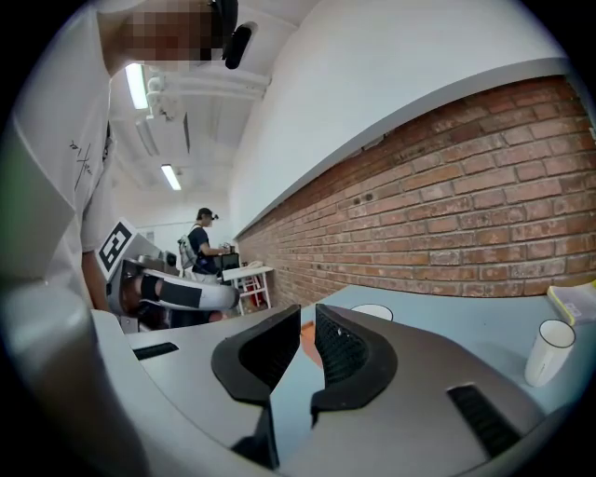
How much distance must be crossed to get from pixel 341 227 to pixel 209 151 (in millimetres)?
3122

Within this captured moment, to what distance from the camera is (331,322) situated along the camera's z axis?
8.2cm

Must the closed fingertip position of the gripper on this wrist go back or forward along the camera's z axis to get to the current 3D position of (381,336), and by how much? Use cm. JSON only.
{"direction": "back", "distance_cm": 4.7}

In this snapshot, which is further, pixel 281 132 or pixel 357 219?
pixel 281 132

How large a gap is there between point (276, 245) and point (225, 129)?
7.341ft

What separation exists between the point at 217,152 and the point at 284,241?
2632 millimetres

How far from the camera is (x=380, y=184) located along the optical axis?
55.1 cm

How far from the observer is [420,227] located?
0.440m

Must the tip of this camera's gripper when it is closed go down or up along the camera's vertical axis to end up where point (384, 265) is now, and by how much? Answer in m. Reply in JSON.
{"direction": "down", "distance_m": 0.077}

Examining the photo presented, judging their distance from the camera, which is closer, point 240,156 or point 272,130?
point 272,130

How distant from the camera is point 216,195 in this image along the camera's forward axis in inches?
147.91

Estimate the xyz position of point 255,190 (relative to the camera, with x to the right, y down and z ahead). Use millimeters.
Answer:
(-565, -545, 1560)

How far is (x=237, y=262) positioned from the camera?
3427 mm

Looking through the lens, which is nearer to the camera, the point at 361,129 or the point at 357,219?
the point at 361,129

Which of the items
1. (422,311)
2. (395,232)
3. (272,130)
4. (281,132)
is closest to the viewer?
(422,311)

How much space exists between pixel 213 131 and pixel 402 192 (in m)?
2.904

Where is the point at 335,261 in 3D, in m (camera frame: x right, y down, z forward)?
(0.191, 0.146, 0.833)

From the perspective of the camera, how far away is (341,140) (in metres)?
0.524

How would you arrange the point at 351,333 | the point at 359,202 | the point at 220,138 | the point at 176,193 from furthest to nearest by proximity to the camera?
the point at 176,193 > the point at 220,138 > the point at 359,202 > the point at 351,333

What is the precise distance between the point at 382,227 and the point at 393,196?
0.143m

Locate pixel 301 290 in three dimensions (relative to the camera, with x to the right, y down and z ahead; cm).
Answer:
(-2.4, 47.1, 120.8)

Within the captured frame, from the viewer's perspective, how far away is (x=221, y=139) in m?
2.097

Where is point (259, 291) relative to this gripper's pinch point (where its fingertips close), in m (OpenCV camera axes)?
(-0.530, 0.598, 1.493)

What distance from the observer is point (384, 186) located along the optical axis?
1.766 ft

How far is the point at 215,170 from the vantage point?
9.822ft

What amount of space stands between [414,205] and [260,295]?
2.457 m

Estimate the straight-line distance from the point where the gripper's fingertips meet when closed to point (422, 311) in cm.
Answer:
49.8
